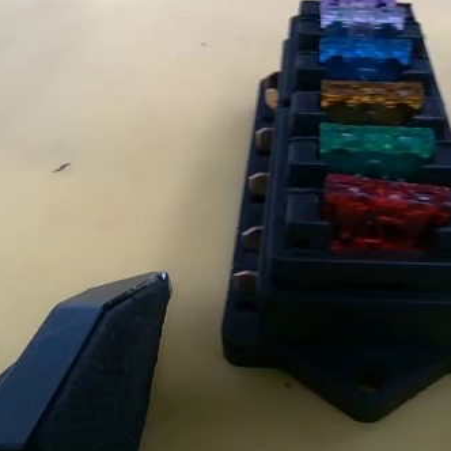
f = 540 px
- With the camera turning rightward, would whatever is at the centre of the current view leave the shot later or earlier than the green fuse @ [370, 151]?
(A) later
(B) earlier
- B
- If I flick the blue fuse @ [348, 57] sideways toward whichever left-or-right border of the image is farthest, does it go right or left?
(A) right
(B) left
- B
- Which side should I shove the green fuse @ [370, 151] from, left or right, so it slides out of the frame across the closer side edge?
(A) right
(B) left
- B
